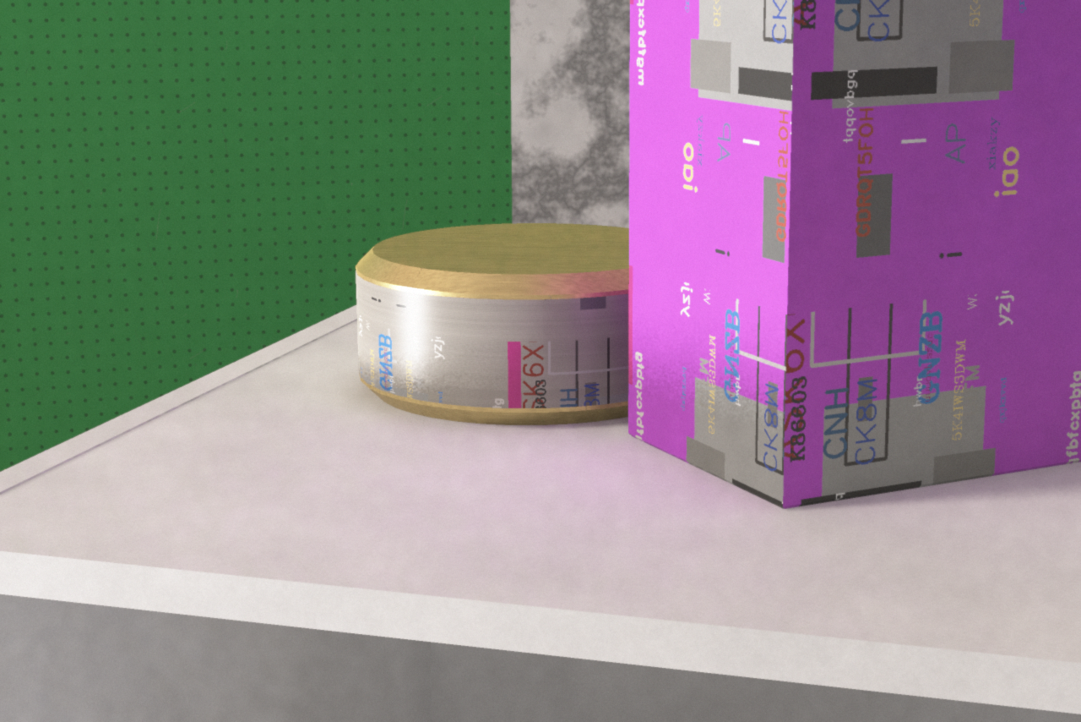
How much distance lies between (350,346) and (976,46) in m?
0.212

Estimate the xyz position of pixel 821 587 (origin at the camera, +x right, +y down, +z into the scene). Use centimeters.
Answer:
(4.8, 3.9, 33.2)

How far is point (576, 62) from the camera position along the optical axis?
254.6 cm

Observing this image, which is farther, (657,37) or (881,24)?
(657,37)

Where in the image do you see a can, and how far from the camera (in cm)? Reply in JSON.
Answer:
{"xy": [498, 323], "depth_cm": 43.2}

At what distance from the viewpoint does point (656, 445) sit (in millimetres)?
419

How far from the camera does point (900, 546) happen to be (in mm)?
353

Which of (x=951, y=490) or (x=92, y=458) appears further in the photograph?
(x=92, y=458)

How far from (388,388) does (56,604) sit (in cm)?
9.1

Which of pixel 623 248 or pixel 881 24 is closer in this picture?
pixel 881 24

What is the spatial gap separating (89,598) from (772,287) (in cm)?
14.0

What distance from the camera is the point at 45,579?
35.2 cm

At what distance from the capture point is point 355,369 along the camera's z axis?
0.498 m

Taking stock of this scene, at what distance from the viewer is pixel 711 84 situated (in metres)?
0.383

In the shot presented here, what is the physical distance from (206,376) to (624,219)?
2119 millimetres

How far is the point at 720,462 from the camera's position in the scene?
0.395m

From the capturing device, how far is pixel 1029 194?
38.7 centimetres

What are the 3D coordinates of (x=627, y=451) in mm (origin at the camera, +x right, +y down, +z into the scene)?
(19, 20, 419)
